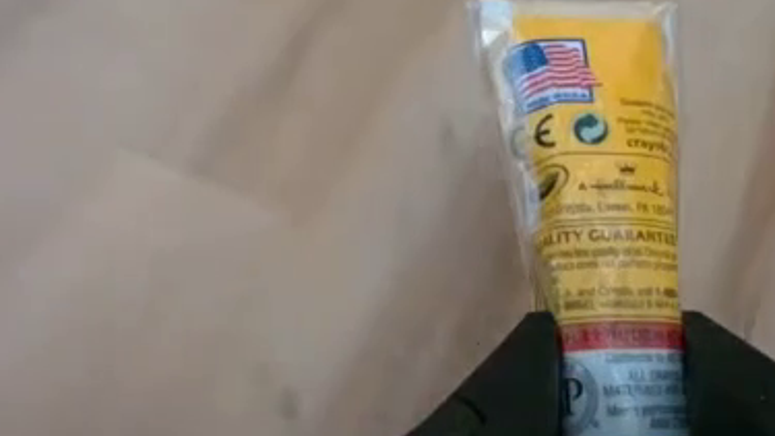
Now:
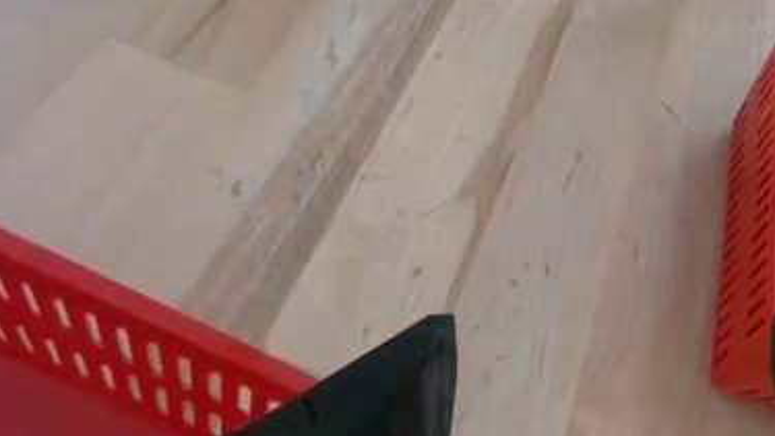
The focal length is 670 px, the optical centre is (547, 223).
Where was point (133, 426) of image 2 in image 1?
out of view
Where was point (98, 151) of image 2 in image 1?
[88, 346]
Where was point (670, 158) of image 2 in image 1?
out of view
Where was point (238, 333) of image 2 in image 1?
out of view
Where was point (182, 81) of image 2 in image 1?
[223, 207]
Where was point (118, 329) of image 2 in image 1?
out of view
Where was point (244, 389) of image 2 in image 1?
out of view
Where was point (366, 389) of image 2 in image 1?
on the gripper
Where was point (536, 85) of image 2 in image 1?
out of view
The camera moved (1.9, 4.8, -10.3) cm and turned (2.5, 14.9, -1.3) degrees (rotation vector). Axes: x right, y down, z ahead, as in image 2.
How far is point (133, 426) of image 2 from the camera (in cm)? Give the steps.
Same point in image 1: out of view, so can't triangulate
Depth ≈ 16.8 cm
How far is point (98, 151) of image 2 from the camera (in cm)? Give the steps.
Same point in image 1: (88, 346)
Lens distortion: small
With the camera's turn undone = (88, 346) rotated by (-2.5, -14.9, 1.3) degrees = (-244, 398)
Disparity in x = -244 - 98 = -342 px
Pixels from centre = -244 - 547 = -791 px
Depth = (focal length · move right - pixels from centre · move ahead) / disparity = (670 · 1.9 - (-791) · (-10.3)) / (-342) = (1273 - 8147.3) / (-342) = -6874.3 / (-342) = 20.1 cm
